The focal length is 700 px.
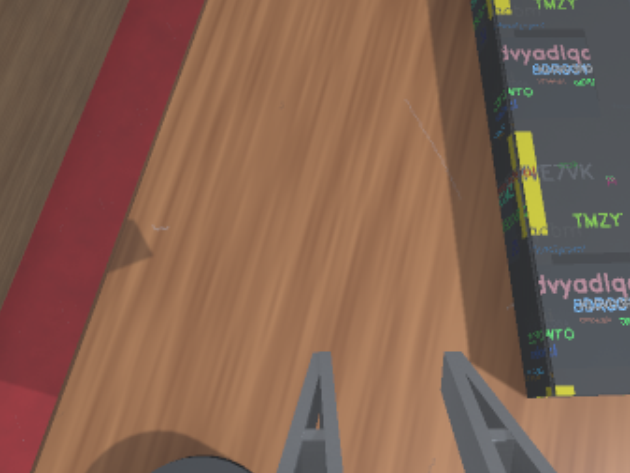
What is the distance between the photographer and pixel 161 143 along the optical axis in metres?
0.264

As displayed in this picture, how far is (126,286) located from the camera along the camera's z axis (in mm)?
250

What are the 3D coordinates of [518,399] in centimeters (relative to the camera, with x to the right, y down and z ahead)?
(7.0, 5.5, 25.1)

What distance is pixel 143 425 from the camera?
239mm

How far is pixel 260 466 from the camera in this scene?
9.40 inches

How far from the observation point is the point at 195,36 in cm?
27.7

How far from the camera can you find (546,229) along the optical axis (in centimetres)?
24.2

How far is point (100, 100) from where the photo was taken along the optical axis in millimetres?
1061

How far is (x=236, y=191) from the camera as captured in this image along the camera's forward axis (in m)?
0.262

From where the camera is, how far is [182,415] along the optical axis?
9.48 inches
